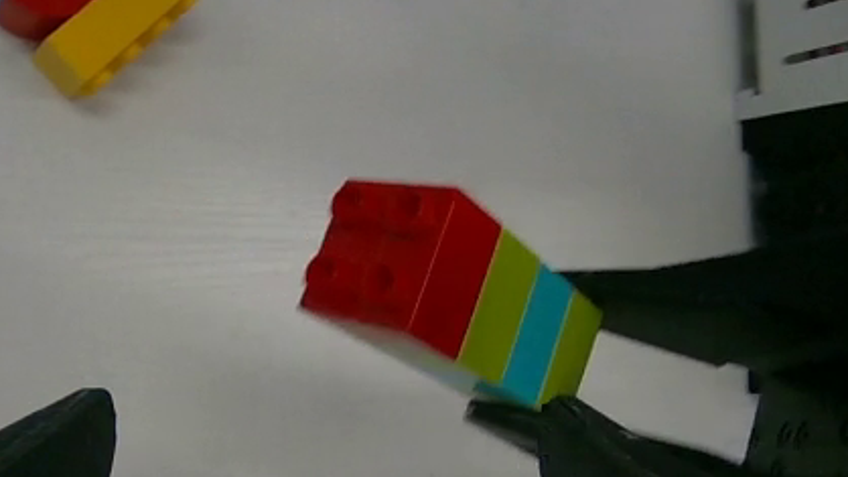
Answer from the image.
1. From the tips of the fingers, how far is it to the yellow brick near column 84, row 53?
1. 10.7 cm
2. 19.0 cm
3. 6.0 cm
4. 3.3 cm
2.
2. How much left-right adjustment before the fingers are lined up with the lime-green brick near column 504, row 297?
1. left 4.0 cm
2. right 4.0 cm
2.
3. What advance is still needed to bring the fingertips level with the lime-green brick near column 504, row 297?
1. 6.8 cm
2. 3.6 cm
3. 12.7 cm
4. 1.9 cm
2.
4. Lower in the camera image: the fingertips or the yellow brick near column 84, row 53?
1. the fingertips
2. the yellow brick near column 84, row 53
1.
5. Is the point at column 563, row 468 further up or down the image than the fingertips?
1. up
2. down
2.
